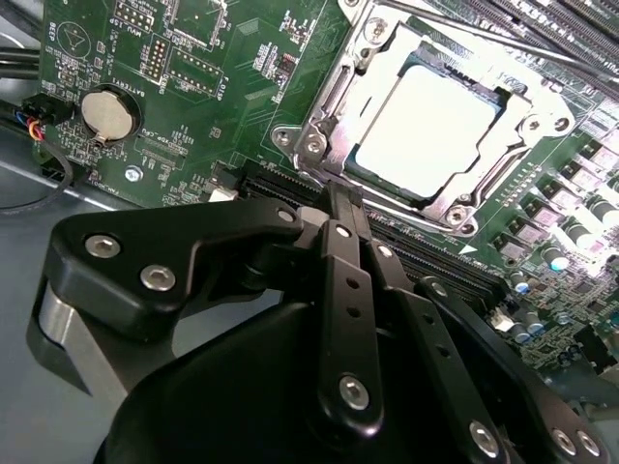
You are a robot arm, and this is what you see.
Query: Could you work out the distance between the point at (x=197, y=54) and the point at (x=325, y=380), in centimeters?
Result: Looks like 12.7 cm.
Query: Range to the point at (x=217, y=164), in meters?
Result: Somewhere near 0.165 m.
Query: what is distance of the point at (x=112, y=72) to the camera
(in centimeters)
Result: I'd say 14.6 cm.
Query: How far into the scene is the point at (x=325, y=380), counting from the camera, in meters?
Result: Somewhere near 0.063 m.
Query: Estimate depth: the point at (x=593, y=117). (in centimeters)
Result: Looks like 14.6 cm.
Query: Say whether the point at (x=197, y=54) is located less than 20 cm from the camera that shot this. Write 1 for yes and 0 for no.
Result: 1
